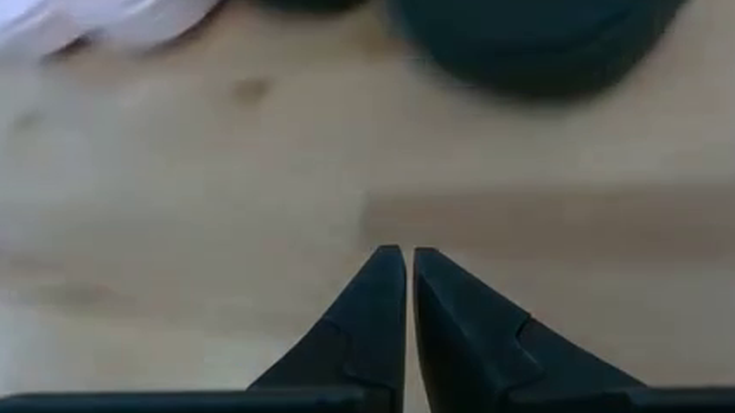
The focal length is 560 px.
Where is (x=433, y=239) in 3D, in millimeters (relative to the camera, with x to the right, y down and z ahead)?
(18, 9, 159)

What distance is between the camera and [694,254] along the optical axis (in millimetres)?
122

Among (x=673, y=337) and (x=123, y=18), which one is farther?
(x=123, y=18)

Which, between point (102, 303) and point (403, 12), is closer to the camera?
point (403, 12)

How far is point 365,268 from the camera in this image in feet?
0.308

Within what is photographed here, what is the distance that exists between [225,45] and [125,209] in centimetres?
7.9

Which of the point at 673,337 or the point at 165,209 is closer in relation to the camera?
the point at 673,337

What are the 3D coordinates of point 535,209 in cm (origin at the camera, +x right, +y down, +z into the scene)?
(4.4, 0.1, 14.7)

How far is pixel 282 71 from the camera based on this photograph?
0.207 meters

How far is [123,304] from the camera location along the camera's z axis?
0.214 meters

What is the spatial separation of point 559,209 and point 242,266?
0.104 metres

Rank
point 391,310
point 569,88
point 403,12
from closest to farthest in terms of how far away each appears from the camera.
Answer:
point 391,310, point 569,88, point 403,12

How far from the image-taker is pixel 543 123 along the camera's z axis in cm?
15.1

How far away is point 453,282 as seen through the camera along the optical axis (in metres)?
0.088

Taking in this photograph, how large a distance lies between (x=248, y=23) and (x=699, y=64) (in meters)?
0.163

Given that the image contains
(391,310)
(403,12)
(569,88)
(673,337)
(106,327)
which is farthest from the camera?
(106,327)

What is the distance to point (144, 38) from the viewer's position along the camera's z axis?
24.3cm

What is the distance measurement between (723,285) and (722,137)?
3.6 cm

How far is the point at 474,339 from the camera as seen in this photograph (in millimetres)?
72

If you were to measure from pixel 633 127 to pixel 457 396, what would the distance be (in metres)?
0.093

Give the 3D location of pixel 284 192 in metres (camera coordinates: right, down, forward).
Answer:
(-0.028, -0.005, 0.190)

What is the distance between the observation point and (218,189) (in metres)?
0.207
